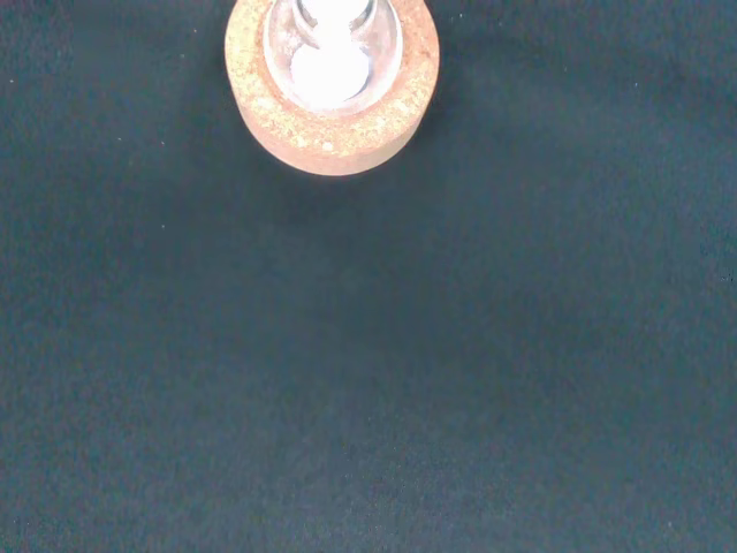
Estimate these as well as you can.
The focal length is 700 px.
distance camera to the flask at 331,59 ... 0.245 metres
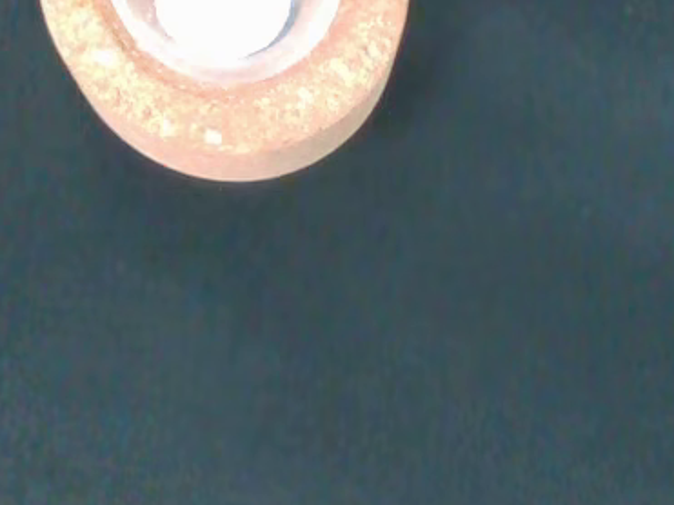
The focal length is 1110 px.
distance camera to the spot at pixel 456,240 ... 0.264 metres
